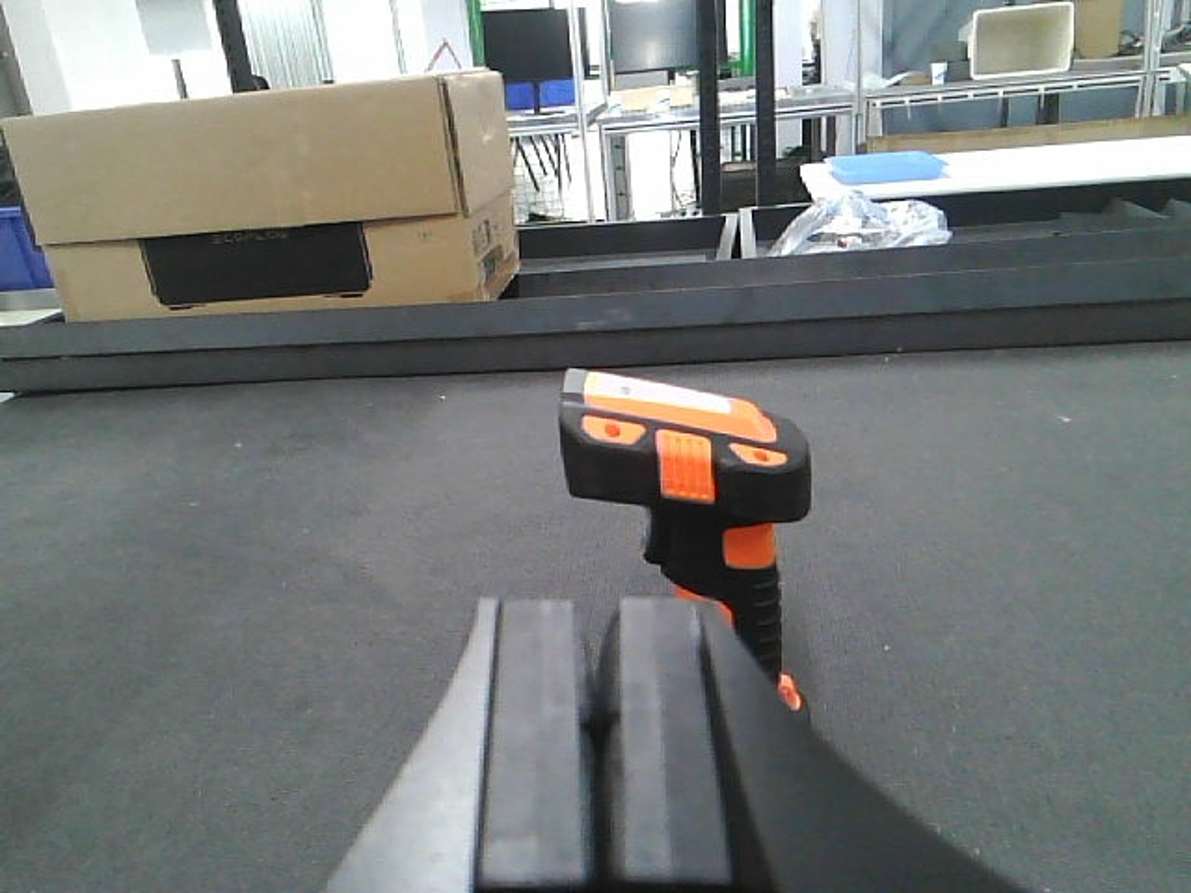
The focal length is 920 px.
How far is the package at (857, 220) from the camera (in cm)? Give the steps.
Physical span ≈ 26.8 cm
Edge pixels: (789, 226), (943, 214)
Span in pixels = √((943 - 789)² + (226 - 214)²) = 154 px
Depth = focal length × physical span / span in pixels = 920 × 26.8 / 154 = 160.1 cm
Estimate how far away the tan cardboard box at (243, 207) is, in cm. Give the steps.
Physical span ≈ 53.7 cm
Edge pixels: (35, 228), (513, 181)
Span in pixels = √((513 - 35)² + (228 - 181)²) = 480 px
Depth = focal length × physical span / span in pixels = 920 × 53.7 / 480 = 102.9 cm
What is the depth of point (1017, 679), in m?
0.464
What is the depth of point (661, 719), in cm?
9.0
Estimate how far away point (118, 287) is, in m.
1.036
